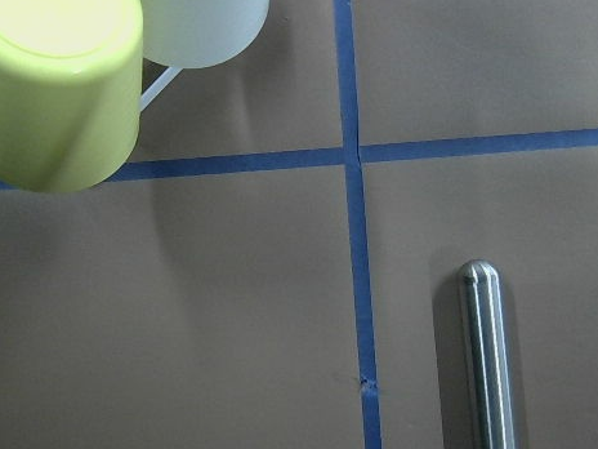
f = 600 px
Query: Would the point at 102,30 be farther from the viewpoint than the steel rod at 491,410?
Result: no
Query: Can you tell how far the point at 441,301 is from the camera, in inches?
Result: 13.4 inches
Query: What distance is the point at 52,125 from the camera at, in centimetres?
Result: 20.6 centimetres
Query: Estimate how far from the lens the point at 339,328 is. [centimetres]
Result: 34.0 centimetres
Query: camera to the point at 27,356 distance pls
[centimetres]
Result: 33.7 centimetres
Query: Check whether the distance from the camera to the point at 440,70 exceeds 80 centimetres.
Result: no
